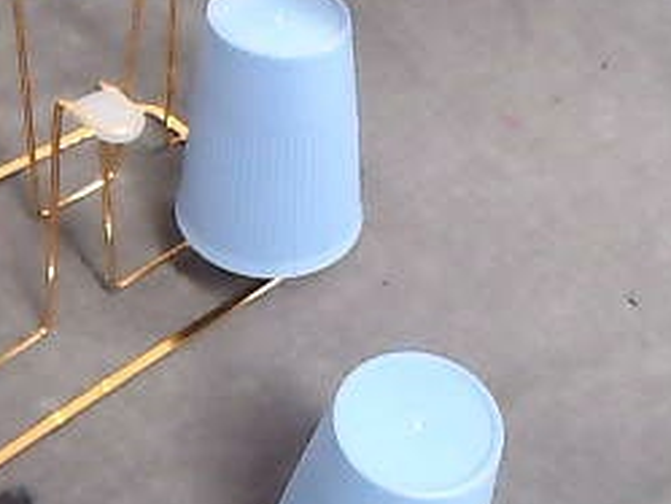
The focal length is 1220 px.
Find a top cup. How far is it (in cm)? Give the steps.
Position in the image: (270, 195)
Edge pixels: (192, 126), (357, 126)
Size in pixels = 357 − 192 = 165 px
Physical size ≈ 6.8 cm
Distance = focal length × physical size ÷ size in pixels = 1220 × 6.8 ÷ 165 = 50.3 cm
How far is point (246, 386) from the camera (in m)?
0.55
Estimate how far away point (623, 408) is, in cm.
58.8
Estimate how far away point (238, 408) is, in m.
0.54
